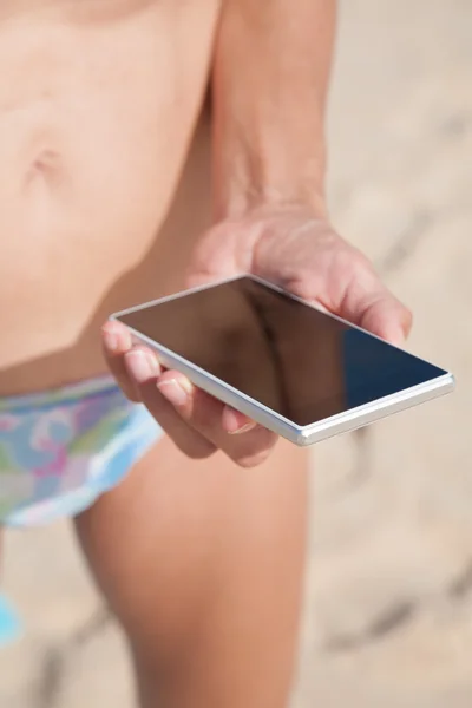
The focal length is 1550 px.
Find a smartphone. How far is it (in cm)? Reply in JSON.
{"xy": [282, 358], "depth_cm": 63.6}
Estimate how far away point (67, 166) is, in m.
0.703
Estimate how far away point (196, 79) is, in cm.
74.1
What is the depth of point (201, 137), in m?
0.765
